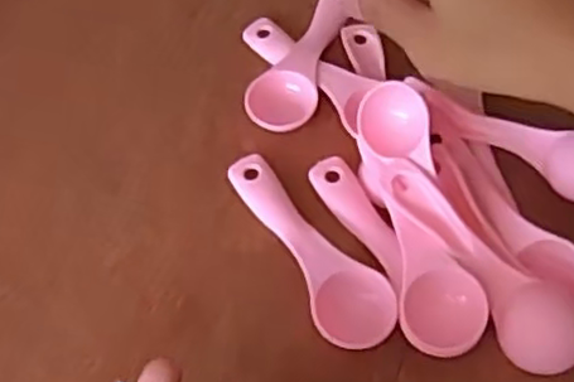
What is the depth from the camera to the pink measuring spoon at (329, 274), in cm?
39.1
